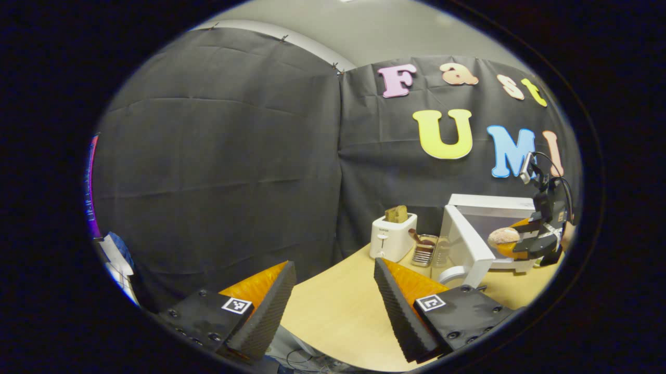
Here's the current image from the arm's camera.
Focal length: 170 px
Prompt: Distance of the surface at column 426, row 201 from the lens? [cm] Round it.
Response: About 81 cm

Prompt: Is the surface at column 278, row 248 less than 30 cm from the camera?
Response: No

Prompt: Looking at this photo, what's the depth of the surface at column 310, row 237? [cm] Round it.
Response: About 88 cm

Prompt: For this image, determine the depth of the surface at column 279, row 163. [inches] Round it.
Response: About 29 in

